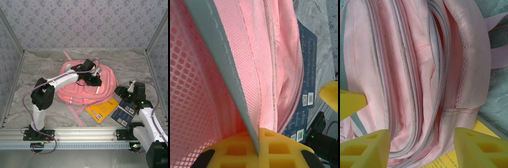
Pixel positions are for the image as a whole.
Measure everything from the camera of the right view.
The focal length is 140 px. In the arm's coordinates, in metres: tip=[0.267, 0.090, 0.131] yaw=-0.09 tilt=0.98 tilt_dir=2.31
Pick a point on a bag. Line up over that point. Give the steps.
Bag: pixel (413, 67)
Spot straight below the gripper: (493, 119)
Offset right in the picture: about -0.036 m
Offset up in the picture: about 0.058 m
Picture right, in the arm's axes = (cos(yaw), sin(yaw)) = (cos(-0.09), sin(-0.09)) = (0.996, -0.090)
Picture up, in the arm's axes = (-sin(yaw), cos(yaw)) = (0.090, 0.996)
Move = offset right * picture right + offset up * picture up = -0.036 * (0.996, -0.090) + 0.058 * (0.090, 0.996) = (-0.031, 0.061) m
New position = tip + move = (0.267, 0.090) + (-0.031, 0.061) = (0.236, 0.151) m
Distance to move = sqrt((-0.031)^2 + 0.061^2) = 0.068 m
Already lined up (within 0.02 m)? 0.068 >= 0.02, so no
